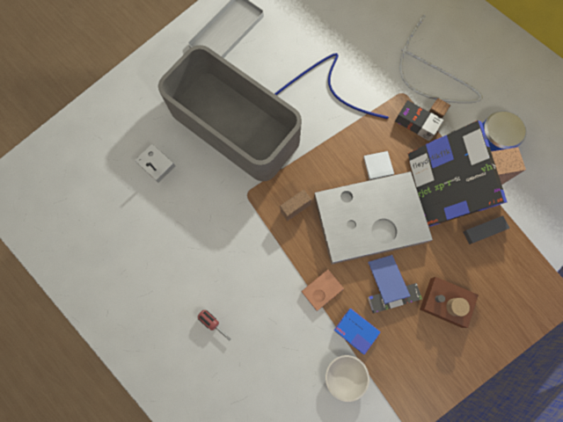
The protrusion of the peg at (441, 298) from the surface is 2 centimeters.
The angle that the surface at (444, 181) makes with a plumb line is 40 deg.
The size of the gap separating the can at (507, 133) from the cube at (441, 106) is 8 centimeters.
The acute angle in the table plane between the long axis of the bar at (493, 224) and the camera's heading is 71 deg.
